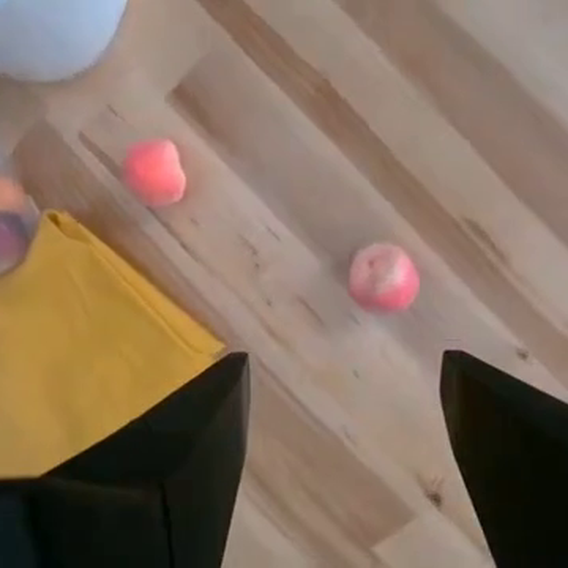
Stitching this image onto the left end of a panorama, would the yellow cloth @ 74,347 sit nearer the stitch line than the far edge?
no
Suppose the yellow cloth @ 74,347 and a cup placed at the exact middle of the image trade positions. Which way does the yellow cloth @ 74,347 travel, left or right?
right
